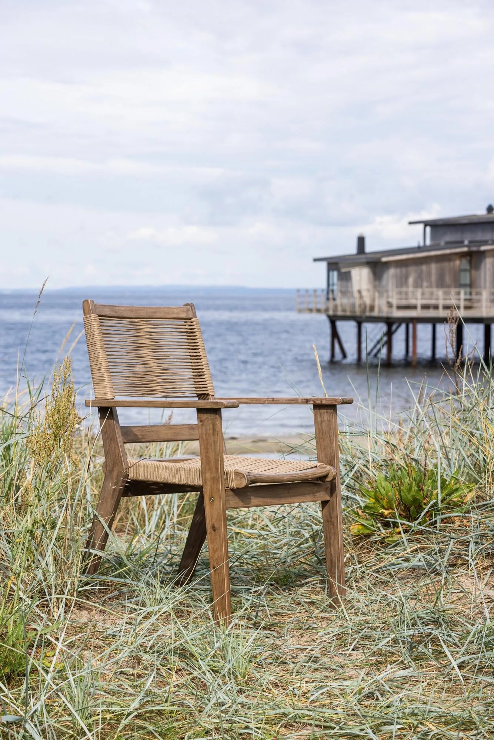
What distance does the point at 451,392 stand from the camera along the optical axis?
4.46 metres

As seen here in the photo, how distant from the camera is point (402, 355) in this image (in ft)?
151

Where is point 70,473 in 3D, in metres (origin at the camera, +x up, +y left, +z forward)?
(-0.36, 0.62, 2.85)

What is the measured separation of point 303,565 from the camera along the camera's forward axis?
3621 millimetres

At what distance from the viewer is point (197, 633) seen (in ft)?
8.38

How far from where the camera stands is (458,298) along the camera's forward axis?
88.6ft

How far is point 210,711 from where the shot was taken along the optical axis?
2.15 metres

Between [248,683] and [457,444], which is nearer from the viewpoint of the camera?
[248,683]

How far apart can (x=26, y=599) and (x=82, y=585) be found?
61 cm

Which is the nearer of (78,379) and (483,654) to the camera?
(483,654)

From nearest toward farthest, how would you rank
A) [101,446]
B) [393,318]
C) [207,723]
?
[207,723]
[101,446]
[393,318]

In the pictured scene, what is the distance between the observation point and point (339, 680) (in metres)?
2.39

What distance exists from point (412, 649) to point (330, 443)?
2.85 feet

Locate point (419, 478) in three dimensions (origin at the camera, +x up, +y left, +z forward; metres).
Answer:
(-0.50, -0.79, 3.71)

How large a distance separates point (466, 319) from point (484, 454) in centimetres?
2409

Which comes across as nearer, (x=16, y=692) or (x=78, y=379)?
(x=16, y=692)

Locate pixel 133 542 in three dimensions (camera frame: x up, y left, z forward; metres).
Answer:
(-0.79, 0.52, 3.68)

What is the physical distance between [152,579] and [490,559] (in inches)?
56.7

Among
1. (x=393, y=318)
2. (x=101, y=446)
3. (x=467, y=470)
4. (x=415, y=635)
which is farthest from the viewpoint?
(x=393, y=318)

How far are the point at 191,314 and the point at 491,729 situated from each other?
2180 mm

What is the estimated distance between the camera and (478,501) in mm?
3764

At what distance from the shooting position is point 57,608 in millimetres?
2711

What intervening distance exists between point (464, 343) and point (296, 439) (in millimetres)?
27286
